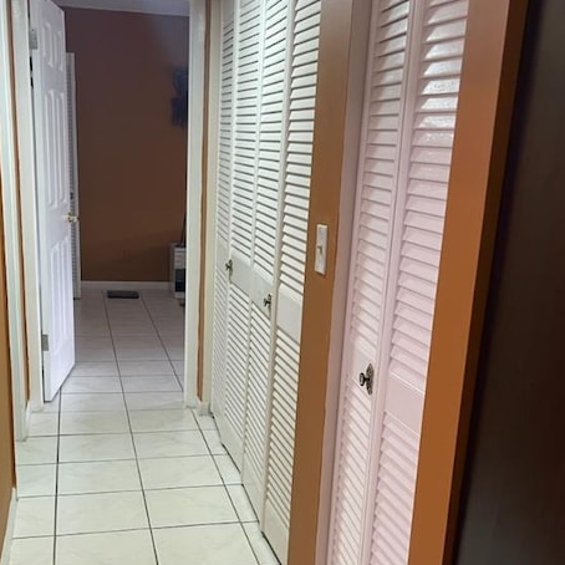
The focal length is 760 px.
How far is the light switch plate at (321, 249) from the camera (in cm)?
204.1
